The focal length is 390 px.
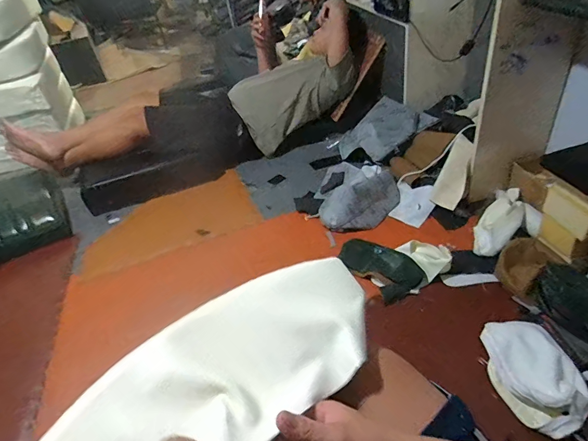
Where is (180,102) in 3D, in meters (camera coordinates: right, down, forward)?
(-0.448, -0.471, 1.596)

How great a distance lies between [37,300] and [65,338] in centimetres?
36.3

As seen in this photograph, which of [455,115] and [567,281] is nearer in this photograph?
[567,281]

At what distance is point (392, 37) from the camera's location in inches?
58.55

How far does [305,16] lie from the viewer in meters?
2.26

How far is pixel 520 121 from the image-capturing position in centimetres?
123.5

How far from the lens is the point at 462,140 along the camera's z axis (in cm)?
131.6

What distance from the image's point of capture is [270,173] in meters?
1.64

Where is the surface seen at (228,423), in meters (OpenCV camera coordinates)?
(-0.065, 0.204, 0.397)

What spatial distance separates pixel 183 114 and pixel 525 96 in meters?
1.23

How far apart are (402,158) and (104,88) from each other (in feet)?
6.58

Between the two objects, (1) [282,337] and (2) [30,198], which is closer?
(1) [282,337]

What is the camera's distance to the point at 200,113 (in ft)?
5.21

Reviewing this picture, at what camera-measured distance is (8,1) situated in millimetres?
1779

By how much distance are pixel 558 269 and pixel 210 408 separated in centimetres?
94.2

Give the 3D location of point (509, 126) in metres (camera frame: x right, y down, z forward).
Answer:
(0.733, -0.321, 1.264)

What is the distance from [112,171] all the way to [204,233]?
1.588 feet

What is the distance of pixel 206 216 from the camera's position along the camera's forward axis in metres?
1.42

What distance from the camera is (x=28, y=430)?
95.1 centimetres

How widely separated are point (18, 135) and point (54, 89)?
593 mm

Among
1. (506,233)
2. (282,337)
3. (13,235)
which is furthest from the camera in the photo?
(13,235)

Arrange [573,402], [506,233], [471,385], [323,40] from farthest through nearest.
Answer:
[323,40]
[506,233]
[471,385]
[573,402]
